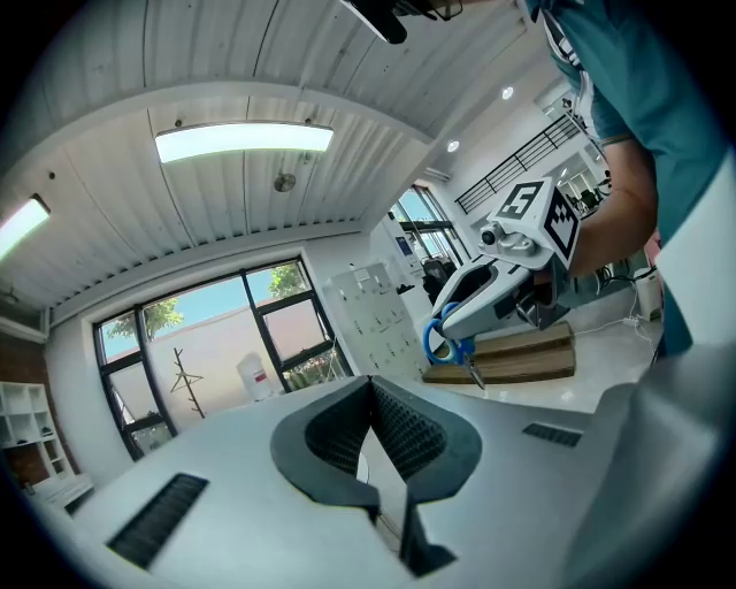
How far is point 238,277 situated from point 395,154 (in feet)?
10.485

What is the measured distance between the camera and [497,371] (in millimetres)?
1674

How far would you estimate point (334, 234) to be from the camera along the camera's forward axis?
326.0 cm

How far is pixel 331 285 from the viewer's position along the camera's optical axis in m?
2.445

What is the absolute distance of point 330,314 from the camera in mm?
2864

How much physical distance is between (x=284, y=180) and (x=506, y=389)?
312.2 cm

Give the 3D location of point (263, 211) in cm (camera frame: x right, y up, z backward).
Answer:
(-151.1, 116.3, -213.9)

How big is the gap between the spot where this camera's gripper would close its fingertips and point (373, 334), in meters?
2.425

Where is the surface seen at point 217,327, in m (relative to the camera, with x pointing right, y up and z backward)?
(-2.320, -0.542, -2.144)

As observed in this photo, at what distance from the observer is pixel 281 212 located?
2354mm

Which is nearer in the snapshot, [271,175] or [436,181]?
[271,175]

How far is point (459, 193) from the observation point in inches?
311.30

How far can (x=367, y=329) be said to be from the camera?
2451mm

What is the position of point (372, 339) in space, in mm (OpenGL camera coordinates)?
(38, -687, -2430)

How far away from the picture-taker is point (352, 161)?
204.5 cm

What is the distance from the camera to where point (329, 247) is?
126.44 inches

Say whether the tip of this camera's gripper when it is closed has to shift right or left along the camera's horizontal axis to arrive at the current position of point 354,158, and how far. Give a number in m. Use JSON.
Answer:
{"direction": "left", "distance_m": 0.204}

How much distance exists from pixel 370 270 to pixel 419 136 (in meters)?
2.084

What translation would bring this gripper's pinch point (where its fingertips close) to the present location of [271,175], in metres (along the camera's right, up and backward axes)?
(-1.159, 1.435, -1.562)

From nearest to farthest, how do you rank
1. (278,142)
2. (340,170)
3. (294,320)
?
(278,142), (340,170), (294,320)

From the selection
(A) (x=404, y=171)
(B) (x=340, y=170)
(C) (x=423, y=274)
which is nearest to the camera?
(B) (x=340, y=170)

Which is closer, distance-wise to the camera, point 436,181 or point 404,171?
point 404,171

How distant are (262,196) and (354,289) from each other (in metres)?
1.812

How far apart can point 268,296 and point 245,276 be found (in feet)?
1.673

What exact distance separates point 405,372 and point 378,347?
1.964 ft

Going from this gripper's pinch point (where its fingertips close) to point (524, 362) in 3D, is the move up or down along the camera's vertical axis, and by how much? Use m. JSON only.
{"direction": "down", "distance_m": 0.736}

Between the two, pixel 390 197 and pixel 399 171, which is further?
pixel 390 197
